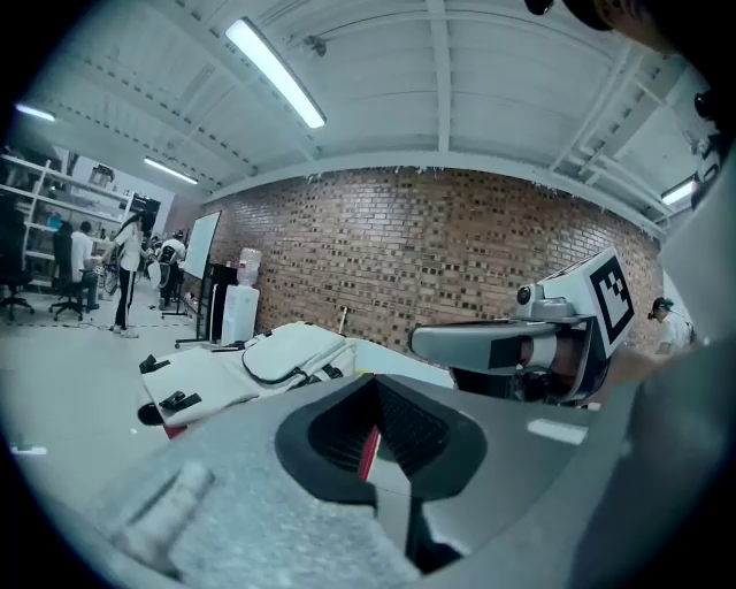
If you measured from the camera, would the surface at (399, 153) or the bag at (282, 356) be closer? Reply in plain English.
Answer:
The bag at (282, 356), it seems.
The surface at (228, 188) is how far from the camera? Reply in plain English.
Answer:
Estimated at 2.67 m.
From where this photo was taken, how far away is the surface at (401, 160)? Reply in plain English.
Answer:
The camera is 1.59 m from the surface at (401, 160).
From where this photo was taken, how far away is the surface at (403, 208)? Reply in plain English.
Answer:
Approximately 1.56 m.
